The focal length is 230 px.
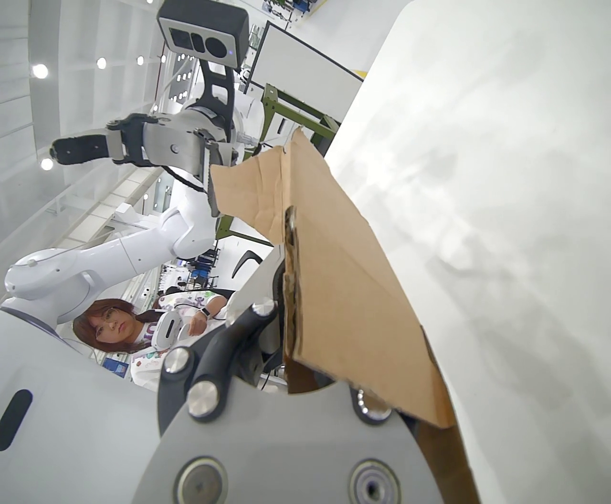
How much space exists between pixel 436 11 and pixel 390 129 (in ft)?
0.65

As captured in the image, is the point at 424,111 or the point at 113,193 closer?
the point at 424,111

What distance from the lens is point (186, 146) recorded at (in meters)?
0.21

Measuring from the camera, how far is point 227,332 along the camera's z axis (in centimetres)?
7.2

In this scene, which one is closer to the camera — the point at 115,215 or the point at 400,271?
the point at 400,271

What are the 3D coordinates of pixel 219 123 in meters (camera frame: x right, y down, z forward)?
(-0.094, -0.134, 0.259)

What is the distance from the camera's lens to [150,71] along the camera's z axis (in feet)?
16.71

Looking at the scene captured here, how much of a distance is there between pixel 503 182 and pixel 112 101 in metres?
6.66

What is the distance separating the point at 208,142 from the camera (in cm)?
20.3

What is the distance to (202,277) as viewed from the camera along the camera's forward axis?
4.47 m

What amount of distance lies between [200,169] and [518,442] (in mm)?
341

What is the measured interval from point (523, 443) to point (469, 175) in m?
0.23

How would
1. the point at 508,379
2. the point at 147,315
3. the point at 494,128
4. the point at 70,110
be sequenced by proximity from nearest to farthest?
the point at 508,379 → the point at 494,128 → the point at 147,315 → the point at 70,110

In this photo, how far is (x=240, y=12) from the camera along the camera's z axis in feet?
0.54

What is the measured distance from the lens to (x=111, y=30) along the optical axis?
373.4 cm

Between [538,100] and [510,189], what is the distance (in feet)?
0.27

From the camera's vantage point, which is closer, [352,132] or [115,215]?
[352,132]

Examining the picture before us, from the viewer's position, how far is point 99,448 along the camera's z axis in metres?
0.28

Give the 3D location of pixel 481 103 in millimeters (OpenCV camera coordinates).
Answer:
(198, -148, 232)

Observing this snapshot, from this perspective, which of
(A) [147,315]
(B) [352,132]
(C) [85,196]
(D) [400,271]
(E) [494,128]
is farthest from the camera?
(C) [85,196]

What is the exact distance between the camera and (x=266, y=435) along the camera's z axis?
52 millimetres

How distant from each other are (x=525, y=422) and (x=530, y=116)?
24.7cm

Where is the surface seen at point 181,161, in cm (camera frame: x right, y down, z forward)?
(-11.6, -7.6, 21.8)
